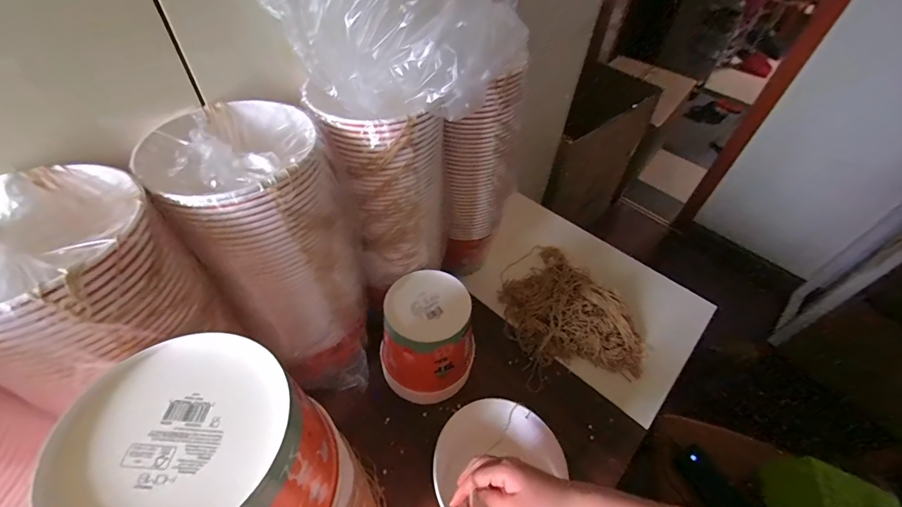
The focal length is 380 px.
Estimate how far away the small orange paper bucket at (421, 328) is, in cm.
61.8
